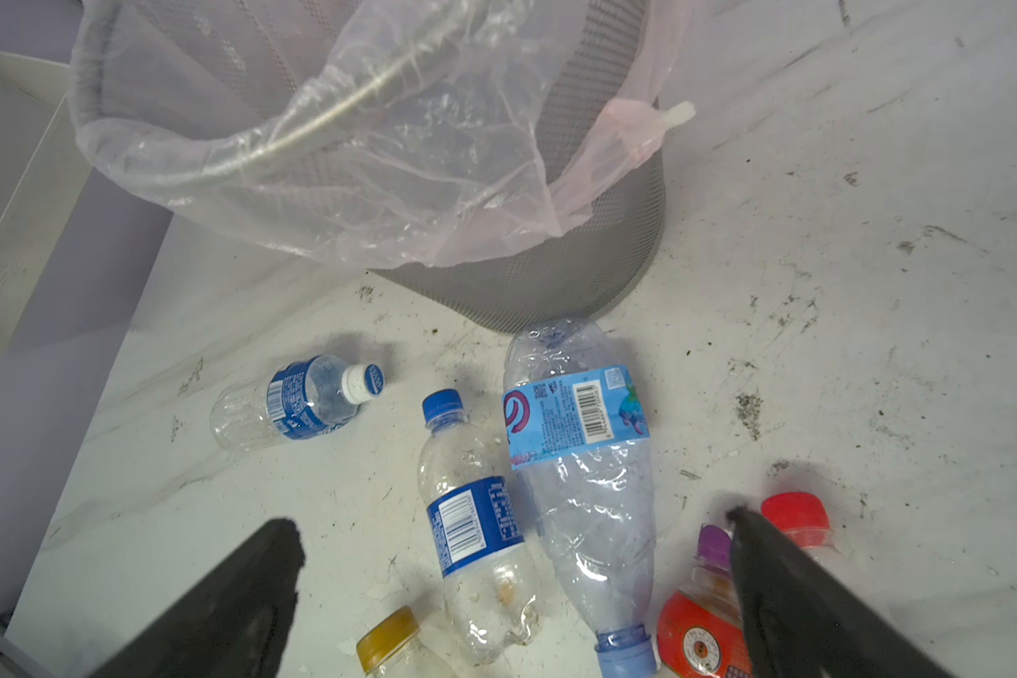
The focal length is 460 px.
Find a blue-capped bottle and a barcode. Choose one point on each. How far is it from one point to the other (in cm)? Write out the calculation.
Blue-capped bottle: at (490, 582), depth ≈ 27.3 cm
Barcode: at (589, 401), depth ≈ 30.2 cm
Difference in the image plane ≈ 11.4 cm
Depth difference = 30.2 - 27.3 = 2.9 cm
Total distance = √(difference in the image plane² + depth difference²) = √(11.4² + 2.9²) = 11.8 cm
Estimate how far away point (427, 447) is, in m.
0.330
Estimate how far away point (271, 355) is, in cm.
49.5
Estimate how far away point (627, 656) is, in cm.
24.5
